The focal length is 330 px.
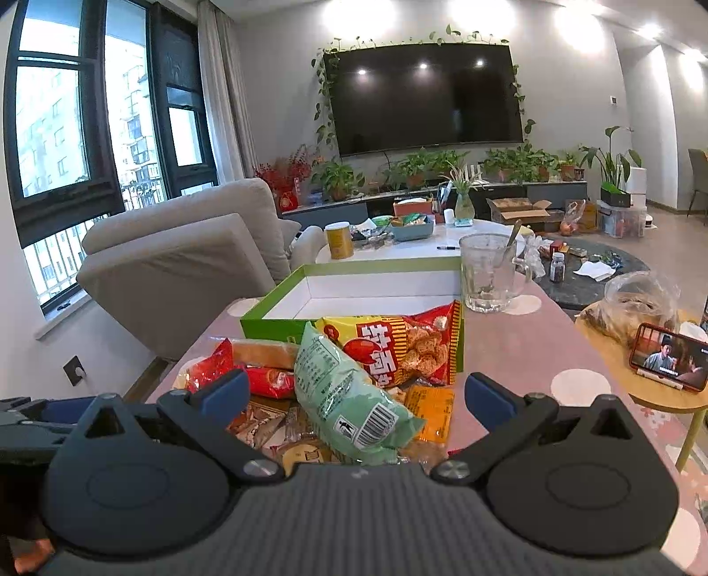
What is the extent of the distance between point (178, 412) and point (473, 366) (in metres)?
0.345

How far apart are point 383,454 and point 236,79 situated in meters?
2.918

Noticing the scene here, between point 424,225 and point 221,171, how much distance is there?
1831 mm

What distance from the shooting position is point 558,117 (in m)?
2.280

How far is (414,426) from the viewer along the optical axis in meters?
0.201

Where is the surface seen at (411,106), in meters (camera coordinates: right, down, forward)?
(0.422, -1.520, 2.361)

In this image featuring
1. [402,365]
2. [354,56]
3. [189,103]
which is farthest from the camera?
[354,56]

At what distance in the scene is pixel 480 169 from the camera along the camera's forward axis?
252.7 cm

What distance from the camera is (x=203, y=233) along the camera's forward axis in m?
0.649

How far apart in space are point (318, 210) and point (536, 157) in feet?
6.289

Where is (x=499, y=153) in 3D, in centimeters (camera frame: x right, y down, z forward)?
(118.6, -118.3, 244.0)

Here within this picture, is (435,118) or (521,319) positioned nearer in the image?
(521,319)

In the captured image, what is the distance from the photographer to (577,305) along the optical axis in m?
0.770

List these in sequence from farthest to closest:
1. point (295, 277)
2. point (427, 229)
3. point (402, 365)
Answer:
point (427, 229) → point (295, 277) → point (402, 365)

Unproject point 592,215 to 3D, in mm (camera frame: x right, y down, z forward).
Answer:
(1957, -652, 2210)

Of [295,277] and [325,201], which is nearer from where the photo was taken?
[295,277]

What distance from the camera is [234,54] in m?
2.110

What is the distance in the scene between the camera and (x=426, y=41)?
6.967 feet

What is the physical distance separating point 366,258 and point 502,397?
1044 mm

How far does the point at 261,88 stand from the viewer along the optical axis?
7.701ft

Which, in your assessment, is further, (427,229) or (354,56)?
(354,56)

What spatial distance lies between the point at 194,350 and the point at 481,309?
46.6cm

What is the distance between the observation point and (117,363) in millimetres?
1111
